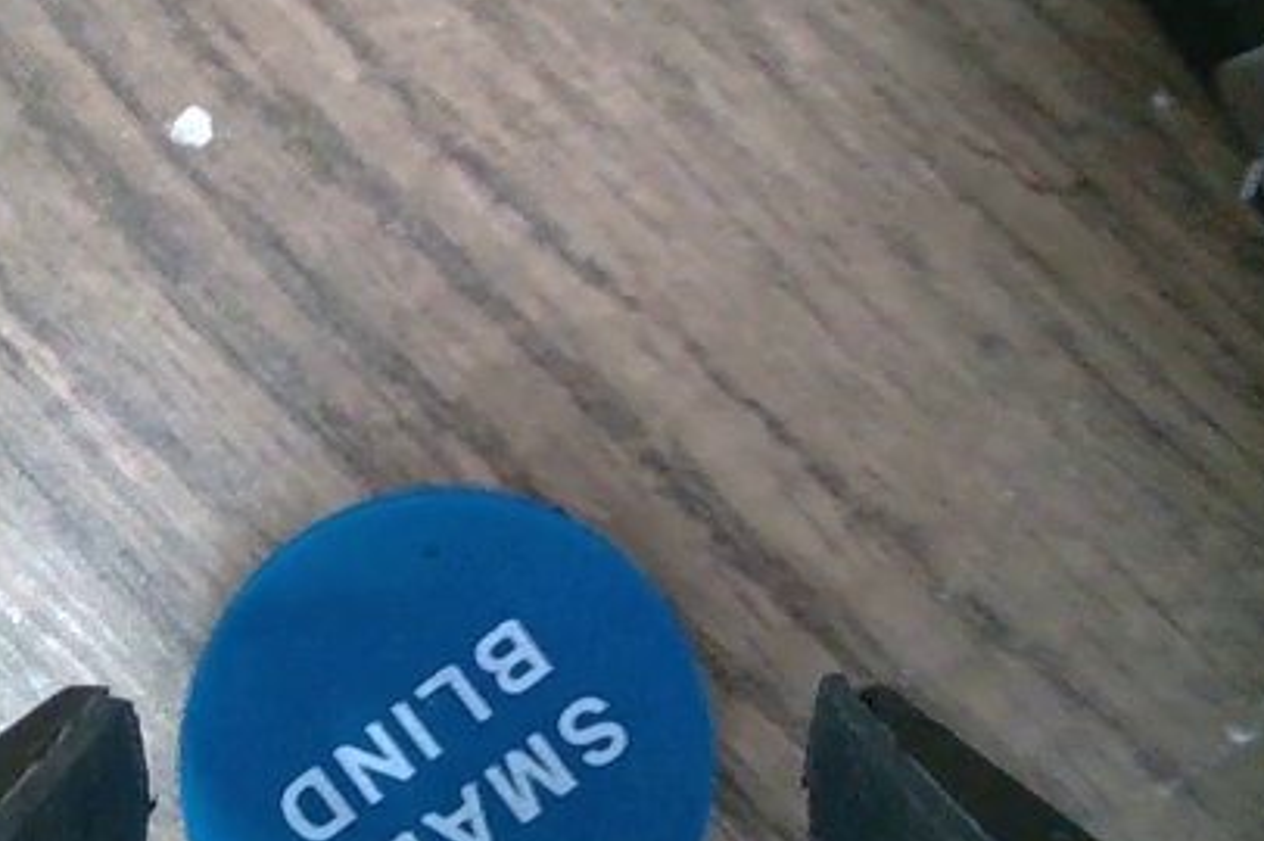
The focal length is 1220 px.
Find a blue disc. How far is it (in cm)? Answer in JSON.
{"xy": [449, 739], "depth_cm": 10.1}
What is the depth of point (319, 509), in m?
0.11
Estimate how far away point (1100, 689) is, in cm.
11.3
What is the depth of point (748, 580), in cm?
11.3
